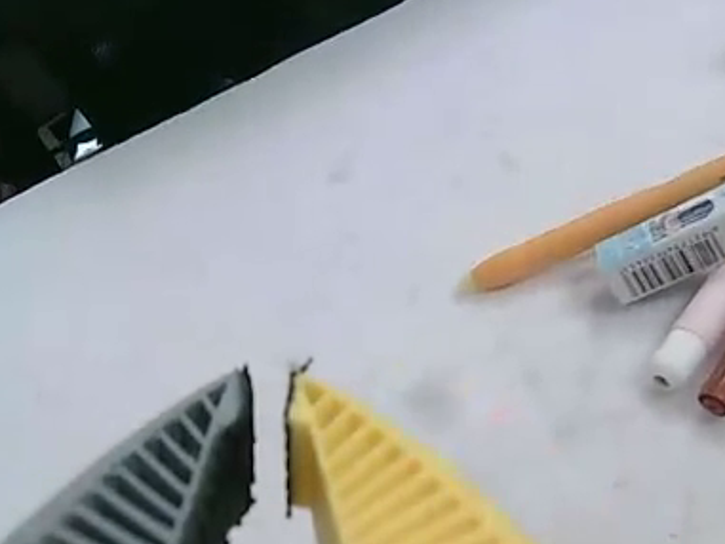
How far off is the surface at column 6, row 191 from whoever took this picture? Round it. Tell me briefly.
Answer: That's 142cm.
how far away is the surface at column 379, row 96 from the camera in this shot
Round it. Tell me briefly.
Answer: 40cm, roughly.
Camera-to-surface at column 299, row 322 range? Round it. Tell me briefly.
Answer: 31cm from the camera.
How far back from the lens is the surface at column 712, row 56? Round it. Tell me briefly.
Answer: Looks like 34cm.
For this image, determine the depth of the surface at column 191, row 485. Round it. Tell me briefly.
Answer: 11cm.
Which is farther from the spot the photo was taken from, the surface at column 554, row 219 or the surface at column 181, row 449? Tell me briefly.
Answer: The surface at column 554, row 219 lies farther out.
